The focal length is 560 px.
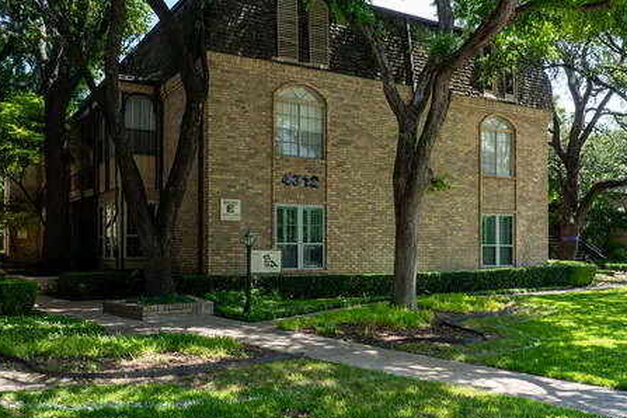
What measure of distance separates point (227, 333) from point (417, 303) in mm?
4990

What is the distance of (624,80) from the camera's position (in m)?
21.6

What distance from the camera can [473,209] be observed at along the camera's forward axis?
20547 millimetres

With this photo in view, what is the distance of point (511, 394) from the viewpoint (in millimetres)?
6291

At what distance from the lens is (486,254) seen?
21.1 meters

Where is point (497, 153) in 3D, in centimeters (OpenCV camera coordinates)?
(713, -215, 2150)

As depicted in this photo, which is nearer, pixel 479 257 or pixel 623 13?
pixel 623 13

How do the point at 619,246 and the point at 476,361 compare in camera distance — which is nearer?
the point at 476,361

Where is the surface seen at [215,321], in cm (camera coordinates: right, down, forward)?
(-209, 240, 1189)

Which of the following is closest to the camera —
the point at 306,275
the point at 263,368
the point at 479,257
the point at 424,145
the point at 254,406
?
the point at 254,406

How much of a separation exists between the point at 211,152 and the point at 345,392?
1053cm

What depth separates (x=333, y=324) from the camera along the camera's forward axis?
35.5 ft

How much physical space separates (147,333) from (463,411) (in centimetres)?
663

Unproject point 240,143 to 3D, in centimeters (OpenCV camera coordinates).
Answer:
(-208, -187, 1602)

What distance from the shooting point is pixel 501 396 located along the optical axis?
6088 millimetres

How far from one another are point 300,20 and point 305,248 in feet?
23.1

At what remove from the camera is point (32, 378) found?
6.69 m

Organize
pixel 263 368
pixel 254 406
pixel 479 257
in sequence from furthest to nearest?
pixel 479 257
pixel 263 368
pixel 254 406

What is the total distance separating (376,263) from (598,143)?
21040 millimetres

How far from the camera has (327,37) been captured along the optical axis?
17.7 metres

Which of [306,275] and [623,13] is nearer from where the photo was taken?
[623,13]

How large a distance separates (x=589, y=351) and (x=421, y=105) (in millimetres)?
6365

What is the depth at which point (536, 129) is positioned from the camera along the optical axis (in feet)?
73.8
